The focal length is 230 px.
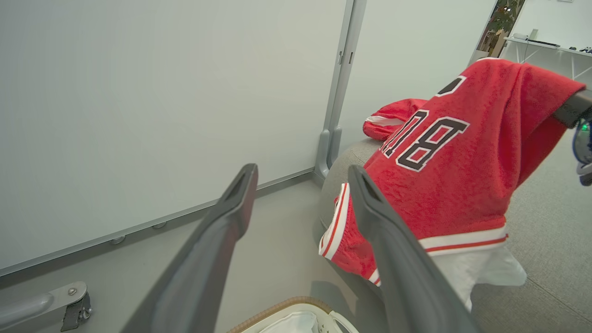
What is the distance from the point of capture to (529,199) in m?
0.38

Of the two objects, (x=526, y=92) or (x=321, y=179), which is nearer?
(x=526, y=92)

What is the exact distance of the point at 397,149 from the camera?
0.752ft

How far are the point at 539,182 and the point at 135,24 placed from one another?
0.81m

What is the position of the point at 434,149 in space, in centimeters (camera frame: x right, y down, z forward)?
(12.7, -0.9, 20.5)

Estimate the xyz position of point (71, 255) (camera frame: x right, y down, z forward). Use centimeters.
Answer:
(-58.7, 25.2, 55.0)

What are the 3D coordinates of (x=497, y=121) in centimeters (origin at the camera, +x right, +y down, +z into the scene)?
(15.9, -3.0, 17.2)

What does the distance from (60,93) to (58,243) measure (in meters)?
0.35

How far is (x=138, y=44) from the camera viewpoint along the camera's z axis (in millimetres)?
392

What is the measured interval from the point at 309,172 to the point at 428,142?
30.29 inches

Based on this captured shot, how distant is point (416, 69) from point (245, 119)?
0.78 metres

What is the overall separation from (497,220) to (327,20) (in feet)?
1.97

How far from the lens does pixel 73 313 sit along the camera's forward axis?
40.8 cm

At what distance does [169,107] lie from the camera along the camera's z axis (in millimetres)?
477

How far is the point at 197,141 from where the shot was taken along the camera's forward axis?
21.77 inches

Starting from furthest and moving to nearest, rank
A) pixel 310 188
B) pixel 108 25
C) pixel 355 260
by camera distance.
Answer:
pixel 310 188 → pixel 108 25 → pixel 355 260

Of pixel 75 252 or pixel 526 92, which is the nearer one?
pixel 526 92

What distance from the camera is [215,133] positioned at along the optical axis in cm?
57.3

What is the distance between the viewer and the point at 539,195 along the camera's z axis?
15.21 inches

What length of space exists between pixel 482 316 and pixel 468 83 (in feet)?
1.14

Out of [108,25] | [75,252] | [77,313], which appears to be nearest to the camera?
[108,25]

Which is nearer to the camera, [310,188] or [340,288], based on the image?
[340,288]

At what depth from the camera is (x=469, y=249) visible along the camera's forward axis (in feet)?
0.66
